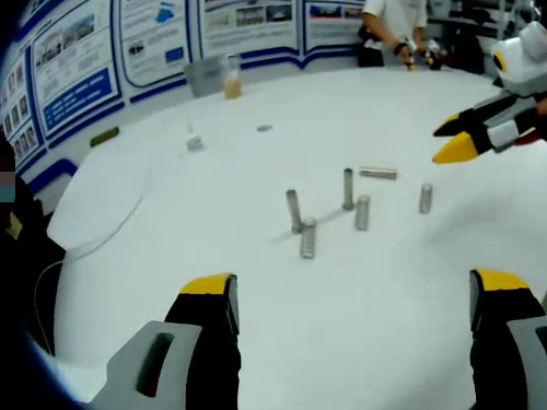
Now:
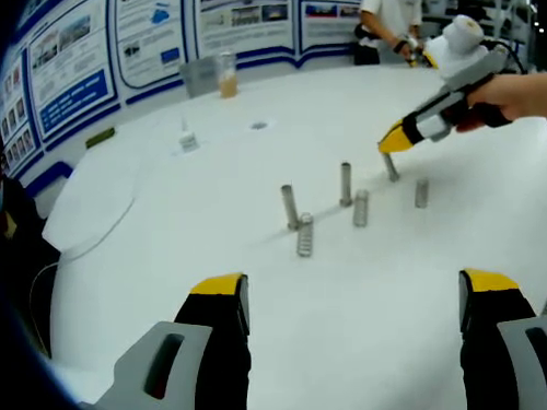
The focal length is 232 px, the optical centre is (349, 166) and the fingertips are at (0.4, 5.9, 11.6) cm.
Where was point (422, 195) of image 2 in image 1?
[426, 200]
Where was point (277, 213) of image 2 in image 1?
[281, 217]
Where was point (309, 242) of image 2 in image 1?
[313, 245]
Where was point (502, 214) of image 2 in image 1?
[505, 220]
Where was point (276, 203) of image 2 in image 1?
[280, 208]
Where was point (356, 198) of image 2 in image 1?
[358, 203]
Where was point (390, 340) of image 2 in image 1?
[391, 341]
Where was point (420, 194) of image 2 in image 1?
[424, 199]
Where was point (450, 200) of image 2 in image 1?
[453, 206]
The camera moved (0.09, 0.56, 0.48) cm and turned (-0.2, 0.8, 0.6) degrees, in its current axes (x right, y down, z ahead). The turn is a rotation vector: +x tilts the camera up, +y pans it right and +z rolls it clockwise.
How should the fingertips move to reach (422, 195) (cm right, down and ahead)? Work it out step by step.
In image 1: (426, 200)
Lens distortion: small
Without the rotation = (426, 200) rotated by (0.2, -0.8, -0.6) degrees = (423, 198)
Shift in y = 198 − 195 = 3 px, too small to triangulate
Estimated depth ≈ 29.6 cm
Right of the camera ≈ 9.8 cm
Down from the camera ≈ 3.8 cm
From the fingertips = (right, down, depth) − fingertips = (9.8, 3.8, 29.6) − (0.4, 5.9, 11.6) = (9.4, -2.1, 18.0) cm
Between the fingers? no
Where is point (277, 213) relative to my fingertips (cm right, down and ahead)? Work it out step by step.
In image 1: (281, 217)
Lens distortion: small
Without the rotation = (281, 217) rotated by (0.2, -0.8, -0.6) degrees = (278, 217)
Shift in y = 217 − 213 = 4 px, too small to triangulate
Estimated depth ≈ 27.7 cm
Right of the camera ≈ -9.0 cm
Down from the camera ≈ 6.0 cm
From the fingertips = (right, down, depth) − fingertips = (-9.0, 6.0, 27.7) − (0.4, 5.9, 11.6) = (-9.4, 0.1, 16.1) cm
Between the fingers? no
